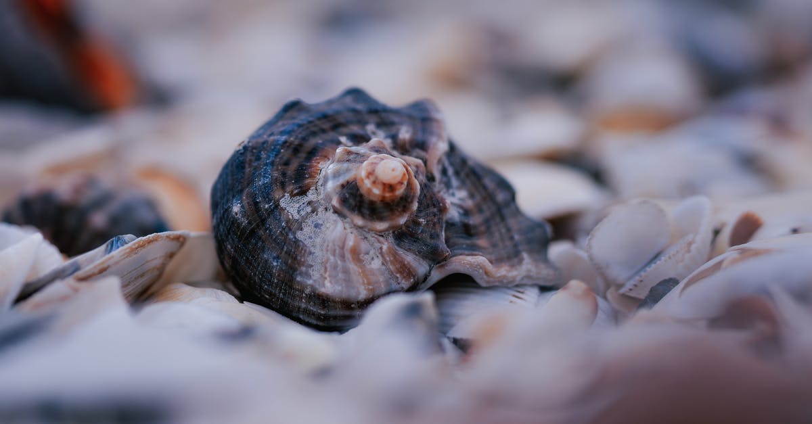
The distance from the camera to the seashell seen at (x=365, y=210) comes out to 0.12 m.
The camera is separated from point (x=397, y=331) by 0.09 m.
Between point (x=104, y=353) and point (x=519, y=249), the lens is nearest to point (x=104, y=353).
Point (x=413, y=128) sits 0.13 m from the camera.
